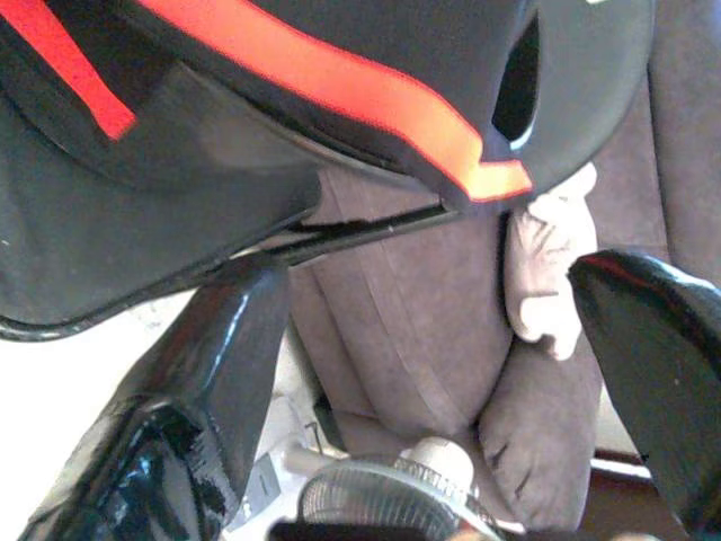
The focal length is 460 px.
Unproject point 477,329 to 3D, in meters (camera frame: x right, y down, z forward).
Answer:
(0.214, 0.120, 0.849)

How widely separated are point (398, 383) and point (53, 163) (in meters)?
0.68

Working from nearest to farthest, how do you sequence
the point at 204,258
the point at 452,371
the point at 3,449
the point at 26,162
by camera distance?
the point at 26,162
the point at 204,258
the point at 3,449
the point at 452,371

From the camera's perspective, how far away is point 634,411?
0.276 feet

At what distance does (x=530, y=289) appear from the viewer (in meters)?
0.81

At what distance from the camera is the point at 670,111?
0.96 m

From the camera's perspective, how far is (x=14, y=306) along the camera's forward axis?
294 millimetres

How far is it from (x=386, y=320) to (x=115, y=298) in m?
0.50

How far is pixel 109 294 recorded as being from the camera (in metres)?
0.34

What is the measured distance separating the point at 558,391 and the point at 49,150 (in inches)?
34.74

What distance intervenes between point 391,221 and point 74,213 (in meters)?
0.26

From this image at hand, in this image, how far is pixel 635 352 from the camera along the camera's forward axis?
8.2cm

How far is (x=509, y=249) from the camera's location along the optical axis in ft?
2.78

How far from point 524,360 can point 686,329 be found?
2.900 ft

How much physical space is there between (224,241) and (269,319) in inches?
13.58

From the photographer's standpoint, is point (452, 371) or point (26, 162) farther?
point (452, 371)

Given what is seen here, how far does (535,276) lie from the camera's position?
807 millimetres

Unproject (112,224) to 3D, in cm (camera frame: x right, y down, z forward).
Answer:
(-18.4, -2.9, 33.3)

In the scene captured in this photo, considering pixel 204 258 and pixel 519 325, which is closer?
pixel 204 258

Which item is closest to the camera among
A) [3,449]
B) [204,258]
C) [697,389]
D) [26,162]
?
[697,389]

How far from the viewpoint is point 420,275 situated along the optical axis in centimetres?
73.8

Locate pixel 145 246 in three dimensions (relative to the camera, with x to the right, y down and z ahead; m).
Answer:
(-0.170, -0.015, 0.357)

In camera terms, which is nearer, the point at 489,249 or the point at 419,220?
the point at 419,220
